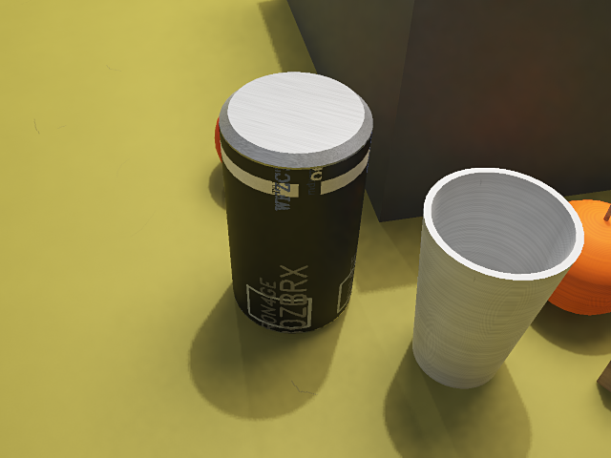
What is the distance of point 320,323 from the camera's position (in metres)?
0.332

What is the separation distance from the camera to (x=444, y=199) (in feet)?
0.932

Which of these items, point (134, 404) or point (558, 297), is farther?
point (558, 297)

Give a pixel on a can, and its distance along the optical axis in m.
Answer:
[294,197], 0.262 m

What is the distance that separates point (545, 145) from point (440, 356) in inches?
6.15

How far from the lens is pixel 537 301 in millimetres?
258

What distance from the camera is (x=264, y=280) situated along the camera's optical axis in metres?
0.305

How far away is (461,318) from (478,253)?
55mm

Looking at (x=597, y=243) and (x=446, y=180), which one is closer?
(x=446, y=180)

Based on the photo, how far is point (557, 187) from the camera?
0.410 meters

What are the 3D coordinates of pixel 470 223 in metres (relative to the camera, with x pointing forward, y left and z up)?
(0.303, -0.078, 0.002)

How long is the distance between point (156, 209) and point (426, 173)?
168 mm

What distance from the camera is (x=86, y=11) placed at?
570mm

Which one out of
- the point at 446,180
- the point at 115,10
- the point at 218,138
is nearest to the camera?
the point at 446,180

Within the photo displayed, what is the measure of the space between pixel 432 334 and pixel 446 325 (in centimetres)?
1.5

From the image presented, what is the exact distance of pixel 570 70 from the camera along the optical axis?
342 millimetres

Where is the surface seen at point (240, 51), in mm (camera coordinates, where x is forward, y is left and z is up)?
(531, 55, 148)

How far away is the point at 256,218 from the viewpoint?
27.7 cm
